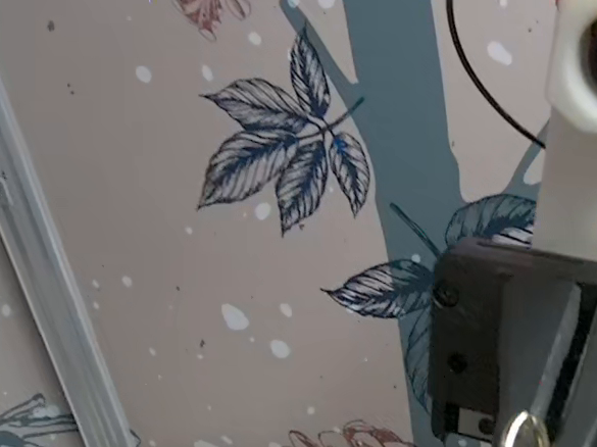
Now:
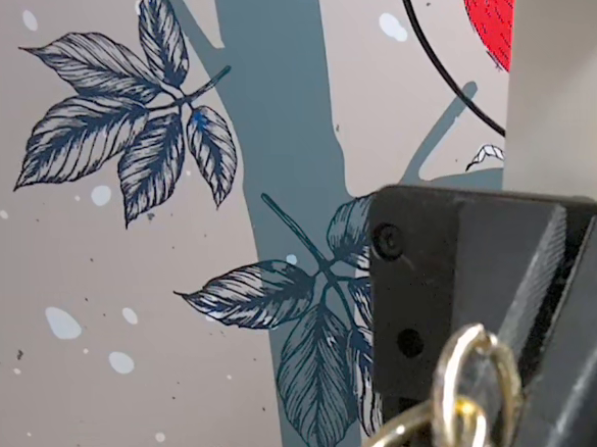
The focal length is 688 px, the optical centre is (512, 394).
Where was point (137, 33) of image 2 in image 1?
[289, 76]
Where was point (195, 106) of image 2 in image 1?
[335, 133]
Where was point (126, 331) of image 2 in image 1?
[283, 322]
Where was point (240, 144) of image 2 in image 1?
[372, 162]
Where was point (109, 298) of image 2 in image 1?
[270, 295]
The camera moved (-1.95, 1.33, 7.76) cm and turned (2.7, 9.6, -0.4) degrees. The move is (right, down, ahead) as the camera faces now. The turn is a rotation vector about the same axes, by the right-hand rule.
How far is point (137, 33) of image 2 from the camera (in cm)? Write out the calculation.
Match in image 1: (289, 76)
Lens distortion: small, but non-square pixels can throw off triangulation
Depth ~ 55.7 cm
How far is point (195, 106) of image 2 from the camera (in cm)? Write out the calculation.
Match in image 1: (335, 133)
Lens distortion: small, but non-square pixels can throw off triangulation
Depth ~ 58.1 cm
